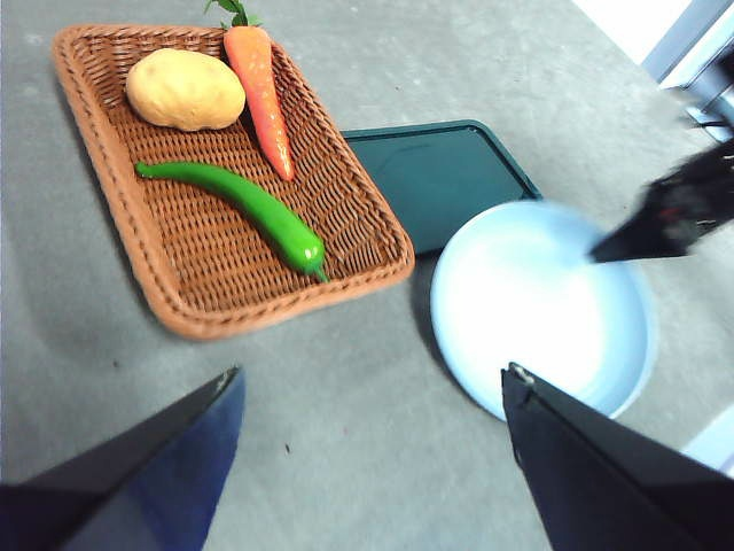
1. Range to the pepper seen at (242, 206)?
It's roughly 41.4 centimetres from the lens.
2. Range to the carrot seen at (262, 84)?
It's roughly 45.4 centimetres from the lens.
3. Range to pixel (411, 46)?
It's roughly 71.0 centimetres from the lens.
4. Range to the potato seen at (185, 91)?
It's roughly 41.5 centimetres from the lens.
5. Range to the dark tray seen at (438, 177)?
It's roughly 56.4 centimetres from the lens.
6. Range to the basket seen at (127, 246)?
It's roughly 31.9 centimetres from the lens.
